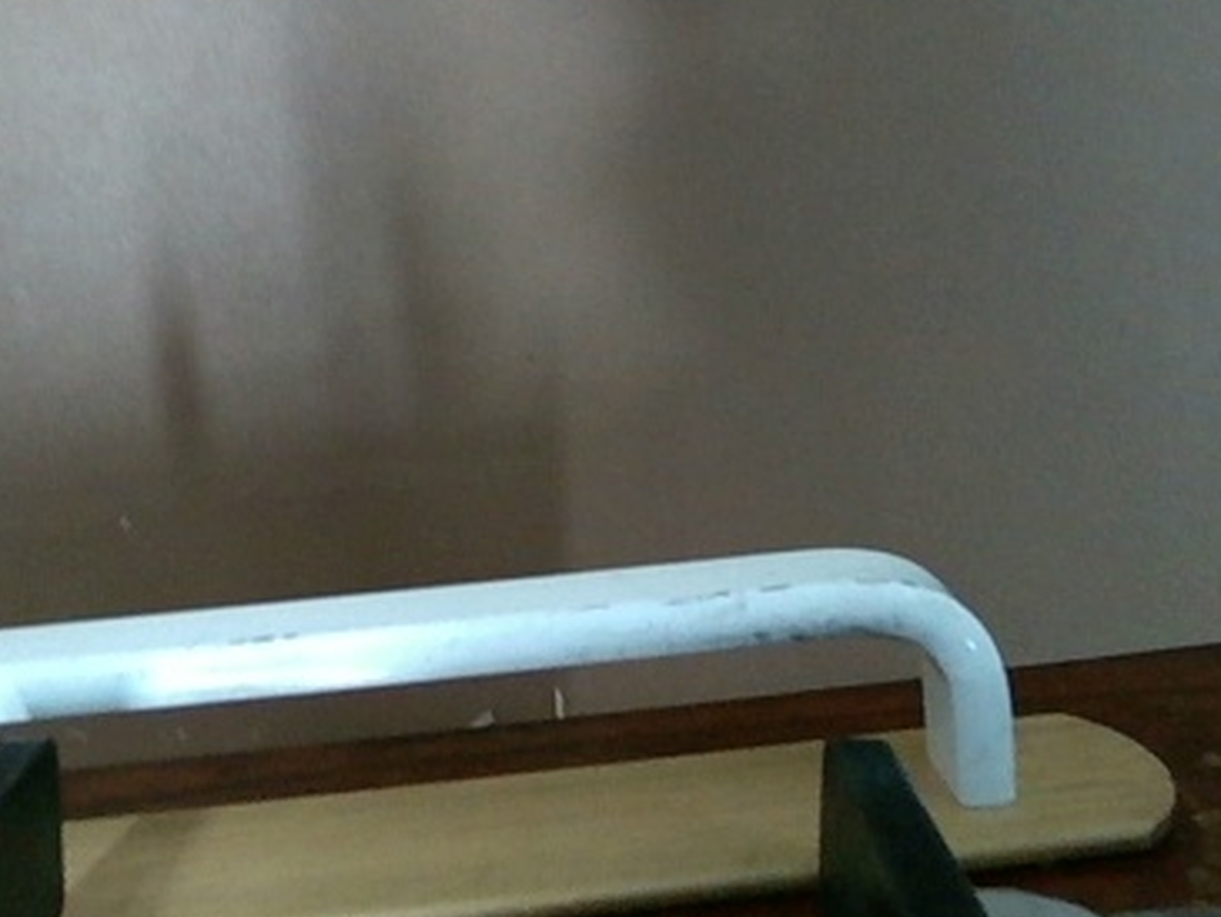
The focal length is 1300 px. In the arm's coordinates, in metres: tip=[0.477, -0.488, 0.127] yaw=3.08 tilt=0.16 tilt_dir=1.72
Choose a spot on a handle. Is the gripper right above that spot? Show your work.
Handle: at (316, 640)
Where the gripper would land: (444, 775)
Offset right in the image ~ -0.014 m
Offset up in the image ~ 0.024 m
Image right, in the arm's axes = (cos(yaw), sin(yaw)) = (cos(3.08), sin(3.08)) = (-0.998, 0.062)
Image up, in the arm's axes = (-sin(yaw), cos(yaw)) = (-0.062, -0.998)
Move = offset right * image right + offset up * image up = -0.014 * (-0.998, 0.062) + 0.024 * (-0.062, -0.998) = (0.012, -0.025) m
Target = tip + move = (0.477, -0.488) + (0.012, -0.025) = (0.489, -0.513) m
Distance to move = sqrt(0.012**2 + (-0.025)**2) = 0.028 m
Lined up (within 0.02 m)? 0.028 >= 0.02, so no
